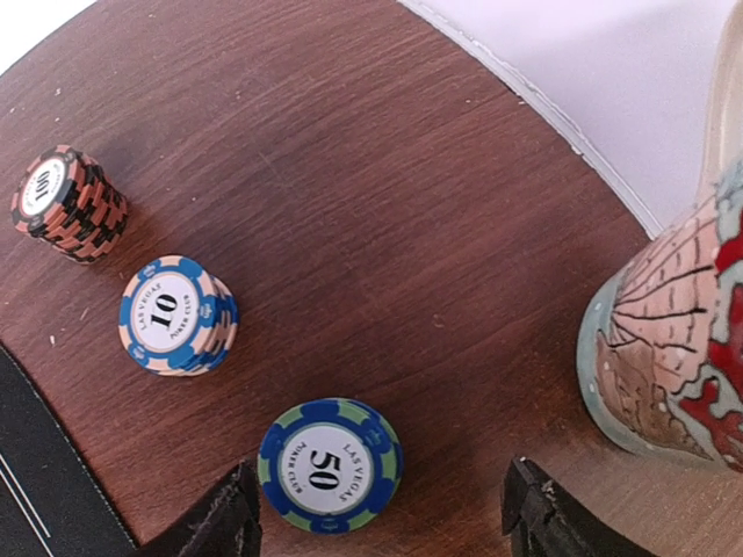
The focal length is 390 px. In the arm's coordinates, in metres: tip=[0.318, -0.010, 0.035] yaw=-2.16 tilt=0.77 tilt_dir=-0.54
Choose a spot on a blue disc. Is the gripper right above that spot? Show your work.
Blue disc: pixel (329, 458)
Where the gripper would land: (385, 481)
Offset right in the picture ≈ -0.015 m
Offset up in the picture ≈ 0.007 m
Picture right, in the arm's axes = (cos(yaw), sin(yaw)) = (cos(-2.16), sin(-2.16)) = (-0.556, -0.831)
Picture up, in the arm's axes = (-sin(yaw), cos(yaw)) = (0.831, -0.556)
Move = offset right × picture right + offset up × picture up = -0.015 × (-0.556, -0.831) + 0.007 × (0.831, -0.556) = (0.014, 0.009) m
Target = tip + move = (0.318, -0.010) + (0.014, 0.009) = (0.332, -0.001) m
Length of the move = √(0.014² + 0.009²) = 0.017 m
Lined up (within 0.02 m)? 0.017 < 0.02, so yes
